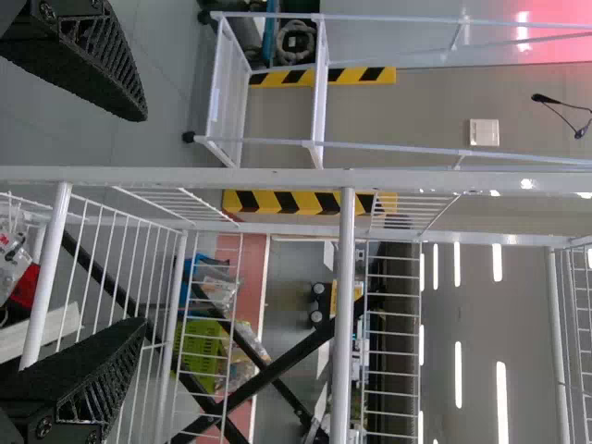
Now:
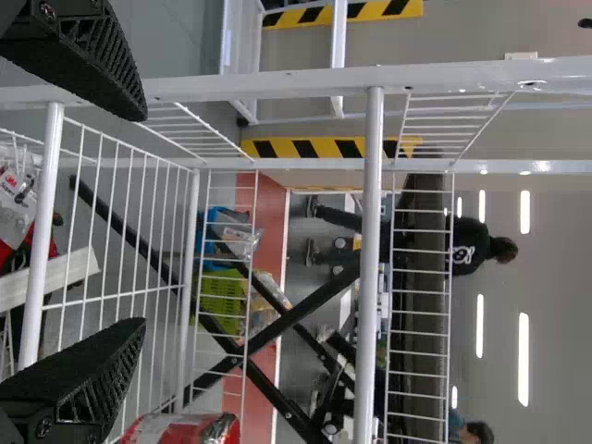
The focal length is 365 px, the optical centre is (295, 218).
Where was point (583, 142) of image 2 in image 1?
[541, 202]
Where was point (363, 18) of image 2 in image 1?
[343, 82]
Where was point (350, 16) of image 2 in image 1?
[330, 79]
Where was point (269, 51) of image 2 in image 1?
[254, 107]
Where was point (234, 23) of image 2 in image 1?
[222, 83]
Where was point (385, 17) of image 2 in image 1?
[362, 82]
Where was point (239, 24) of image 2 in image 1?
[227, 83]
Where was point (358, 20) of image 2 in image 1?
[338, 84]
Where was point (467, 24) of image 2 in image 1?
[435, 92]
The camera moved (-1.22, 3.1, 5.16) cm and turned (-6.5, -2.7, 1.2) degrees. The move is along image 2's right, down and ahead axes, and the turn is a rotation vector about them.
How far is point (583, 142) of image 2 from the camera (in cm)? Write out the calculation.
Match in image 1: (541, 202)
Lens distortion: small
Without the rotation = (541, 202) rotated by (6.5, 2.7, -1.2) degrees = (569, 153)
Parallax in x = 569 - 583 = -14 px
Pixels from centre = 569 - 295 = 274 px
Depth = (focal length * move right - pixels from centre * move ahead) / parallax = (365 * (-1.22) - 274 * 5.16) / (-14) = (-445.3 - 1413.84) / (-14) = -1859.14 / (-14) = 132.8 cm
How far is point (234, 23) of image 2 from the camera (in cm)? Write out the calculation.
Match in image 1: (222, 83)
Lens distortion: small
Without the rotation = (222, 83) rotated by (6.5, 2.7, -1.2) degrees = (233, 37)
Parallax in y = 37 - 23 = 14 px
Pixels from centre = 37 - 218 = -181 px
Depth = (focal length * move down - pixels from centre * move ahead) / parallax = (365 * 3.1 - (-181) * 5.16) / 14 = (1131.5 - (-933.96)) / 14 = 2065.46 / 14 = 147.5 cm
